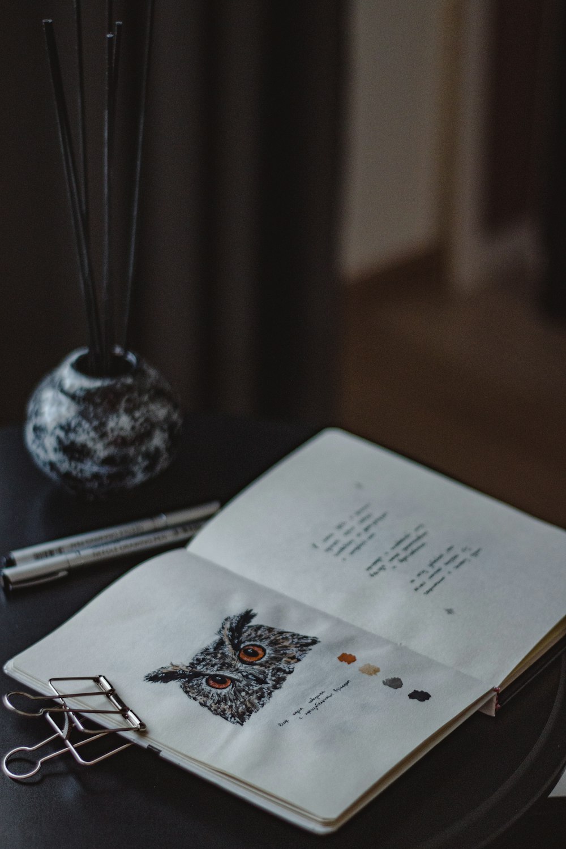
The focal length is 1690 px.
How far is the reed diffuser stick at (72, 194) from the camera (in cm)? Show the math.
Endpoints: (50, 19), (99, 370)
Real span ≈ 22.0 cm
Span in pixels = √((99 − 50)² + (370 − 19)²) = 354 px
Depth = focal length × real span / span in pixels = 1690 × 22.0 / 354 = 105.0 cm
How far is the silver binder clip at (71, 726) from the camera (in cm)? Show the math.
Endpoints: (1, 761), (147, 727)
Real span ≈ 7.8 cm
Span in pixels = √((147 − 1)² + (761 − 727)²) = 150 px
Depth = focal length × real span / span in pixels = 1690 × 7.8 / 150 = 87.9 cm
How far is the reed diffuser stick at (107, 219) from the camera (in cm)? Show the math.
Endpoints: (112, 27), (105, 365)
Real span ≈ 21.1 cm
Span in pixels = √((112 − 105)² + (365 − 27)²) = 338 px
Depth = focal length × real span / span in pixels = 1690 × 21.1 / 338 = 105.5 cm
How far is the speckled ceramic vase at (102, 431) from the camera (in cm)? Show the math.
Endpoints: (25, 422), (182, 422)
Real span ≈ 9.9 cm
Span in pixels = 182 − 25 = 157 px
Depth = focal length × real span / span in pixels = 1690 × 9.9 / 157 = 106.6 cm
